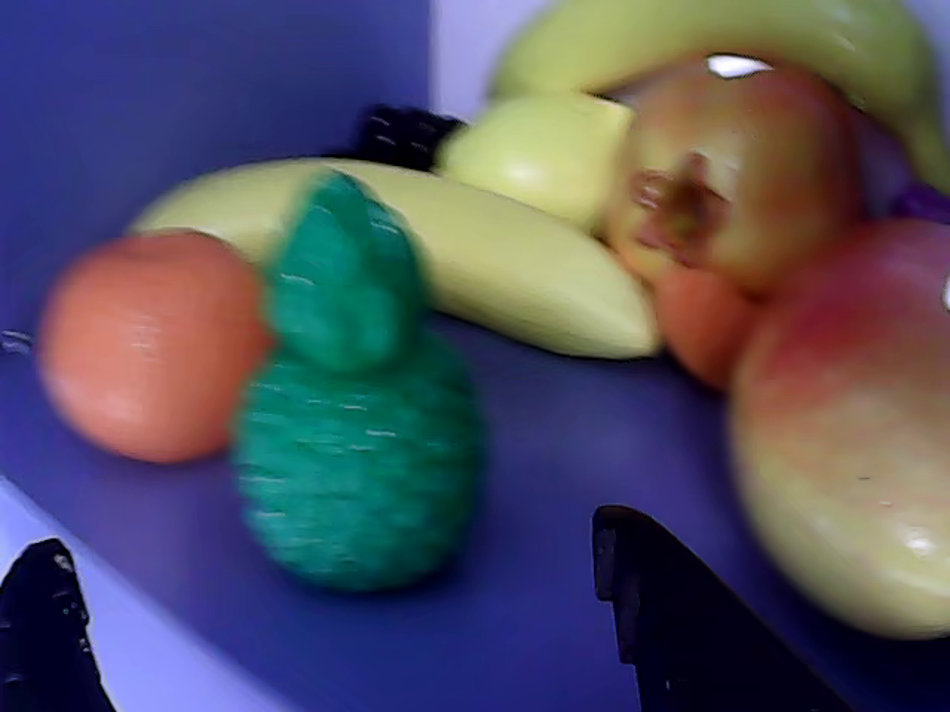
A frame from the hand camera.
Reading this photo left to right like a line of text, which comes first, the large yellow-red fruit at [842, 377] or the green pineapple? the green pineapple
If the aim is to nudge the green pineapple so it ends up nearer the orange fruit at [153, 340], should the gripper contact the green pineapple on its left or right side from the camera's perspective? right
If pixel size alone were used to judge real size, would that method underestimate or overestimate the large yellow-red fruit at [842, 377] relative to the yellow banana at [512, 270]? overestimate
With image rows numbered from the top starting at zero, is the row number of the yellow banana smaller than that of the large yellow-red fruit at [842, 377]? yes
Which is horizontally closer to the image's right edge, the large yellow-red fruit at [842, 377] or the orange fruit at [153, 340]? the large yellow-red fruit
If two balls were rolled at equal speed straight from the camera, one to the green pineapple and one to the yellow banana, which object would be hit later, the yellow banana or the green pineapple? the yellow banana
